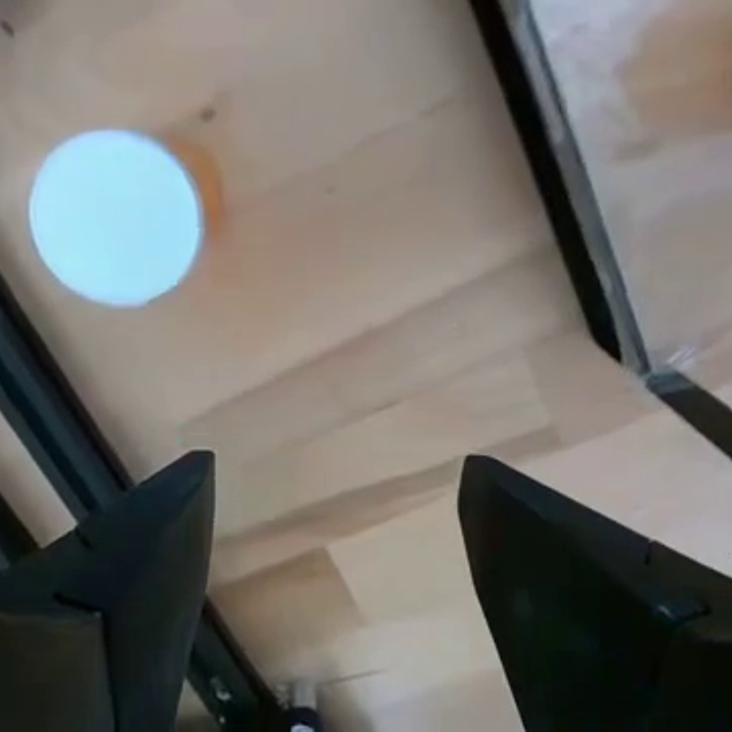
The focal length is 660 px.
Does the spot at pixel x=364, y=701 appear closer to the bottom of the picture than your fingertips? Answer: Yes
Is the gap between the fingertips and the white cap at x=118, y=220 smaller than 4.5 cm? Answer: No
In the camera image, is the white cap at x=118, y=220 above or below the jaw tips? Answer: Above
